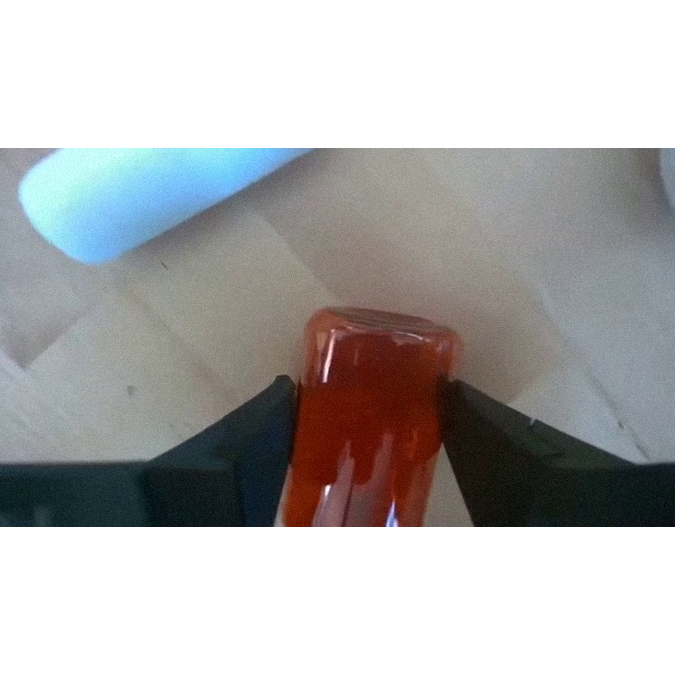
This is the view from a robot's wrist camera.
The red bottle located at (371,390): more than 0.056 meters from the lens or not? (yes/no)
yes
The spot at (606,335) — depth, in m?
It's roughly 0.104 meters from the lens.
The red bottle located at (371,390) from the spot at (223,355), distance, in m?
That's roughly 0.050 meters.
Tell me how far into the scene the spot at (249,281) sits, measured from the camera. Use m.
0.105 meters from the camera.
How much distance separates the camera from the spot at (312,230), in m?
It's about 0.102 meters away.
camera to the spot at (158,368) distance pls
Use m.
Roughly 0.112 meters from the viewpoint.
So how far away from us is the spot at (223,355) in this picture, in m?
Around 0.110 meters.
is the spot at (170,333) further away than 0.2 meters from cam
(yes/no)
no
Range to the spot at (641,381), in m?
About 0.106 meters from the camera.
